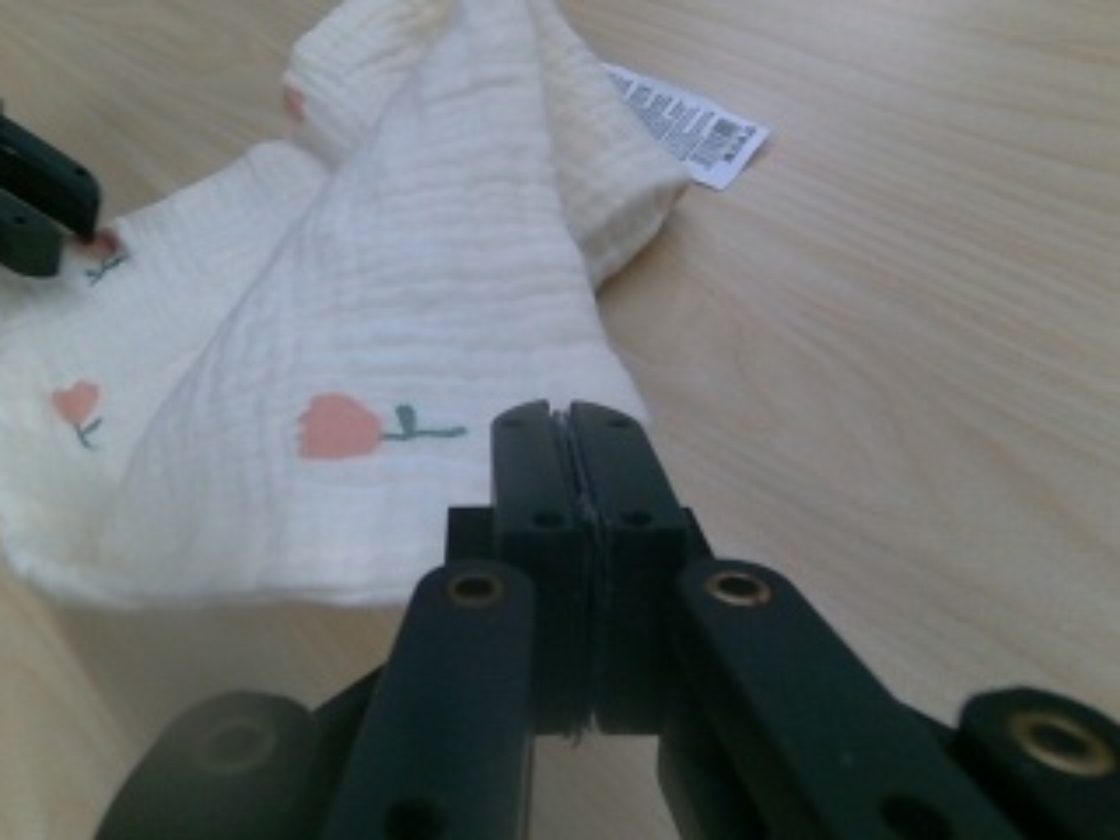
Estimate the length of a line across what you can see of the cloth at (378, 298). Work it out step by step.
Actual size ~ 19.8 cm
Opposite edges: (24, 575), (625, 105)
Size in the image = sqrt((625 - 24)**2 + (575 - 105)**2) = 763 px
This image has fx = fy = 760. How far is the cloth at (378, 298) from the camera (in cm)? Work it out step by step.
Distance from the camera = focal length * actual size / size in the image = 760 * 19.8 / 763 = 19.7 cm
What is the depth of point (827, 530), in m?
0.156
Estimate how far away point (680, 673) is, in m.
0.075
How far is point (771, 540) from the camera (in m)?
0.157
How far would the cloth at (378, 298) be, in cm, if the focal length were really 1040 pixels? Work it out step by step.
Distance from the camera = focal length * actual size / size in the image = 1040 * 19.8 / 763 = 27.0 cm
